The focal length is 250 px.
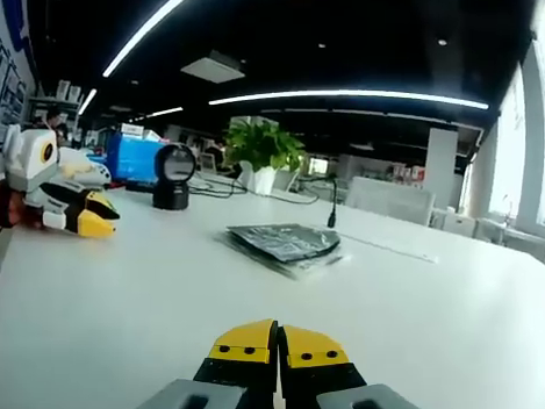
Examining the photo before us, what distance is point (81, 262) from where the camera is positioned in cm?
19.0

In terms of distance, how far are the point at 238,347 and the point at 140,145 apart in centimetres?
80.6

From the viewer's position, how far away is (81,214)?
0.753 ft

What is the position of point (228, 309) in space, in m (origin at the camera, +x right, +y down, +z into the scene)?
(-0.036, 0.083, 0.181)

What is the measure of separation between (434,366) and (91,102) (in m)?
7.496

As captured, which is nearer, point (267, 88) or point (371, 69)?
point (371, 69)

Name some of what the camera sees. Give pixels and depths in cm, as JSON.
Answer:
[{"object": "potted plant", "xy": [264, 155], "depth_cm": 97.3}, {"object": "scanner", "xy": [174, 174], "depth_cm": 47.1}, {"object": "blue box", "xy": [135, 159], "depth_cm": 71.7}]

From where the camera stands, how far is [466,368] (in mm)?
106

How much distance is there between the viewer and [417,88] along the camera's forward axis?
302.3 cm

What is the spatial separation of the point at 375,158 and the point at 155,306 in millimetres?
5335

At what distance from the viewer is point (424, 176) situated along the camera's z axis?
4.396 meters

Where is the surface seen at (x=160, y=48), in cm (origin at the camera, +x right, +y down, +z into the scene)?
(-198.3, -268.8, 331.7)

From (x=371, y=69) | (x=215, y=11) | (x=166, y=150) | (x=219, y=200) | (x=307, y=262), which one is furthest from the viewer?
(x=371, y=69)

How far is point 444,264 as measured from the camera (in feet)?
1.218

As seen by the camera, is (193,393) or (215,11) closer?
(193,393)

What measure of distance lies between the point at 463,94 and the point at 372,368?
4120 mm

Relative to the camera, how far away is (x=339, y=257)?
33.7 centimetres

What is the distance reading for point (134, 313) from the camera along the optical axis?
14.6cm
